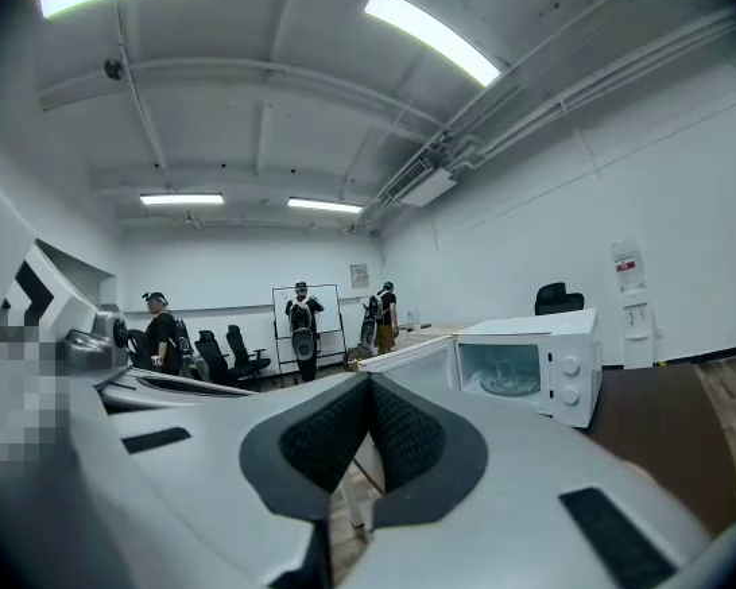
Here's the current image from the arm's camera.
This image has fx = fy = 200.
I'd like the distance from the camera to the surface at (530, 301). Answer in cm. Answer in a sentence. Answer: The estimated depth of the surface at (530, 301) from the camera is 216 cm.
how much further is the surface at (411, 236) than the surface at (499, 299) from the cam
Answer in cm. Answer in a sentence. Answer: The offset in depth of the surface at (411, 236) relative to the surface at (499, 299) is 153 cm.
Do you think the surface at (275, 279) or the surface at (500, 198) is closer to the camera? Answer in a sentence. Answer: Between the surface at (275, 279) and the surface at (500, 198), the one that comes first in depth is the surface at (500, 198).
